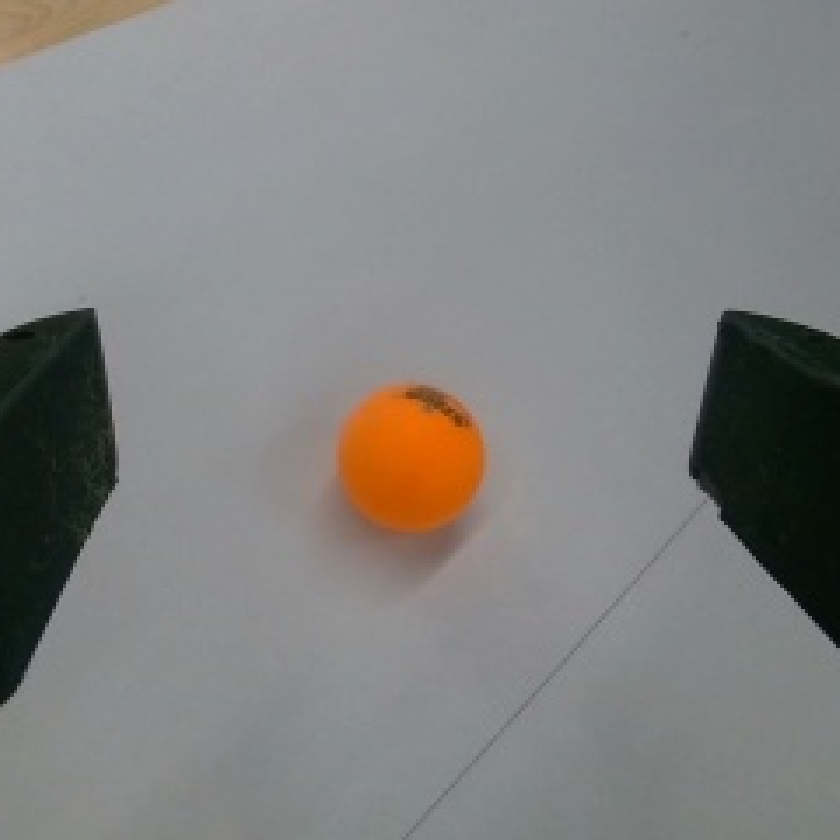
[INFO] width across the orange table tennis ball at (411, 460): 3.7 centimeters
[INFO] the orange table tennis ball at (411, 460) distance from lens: 19.2 centimeters
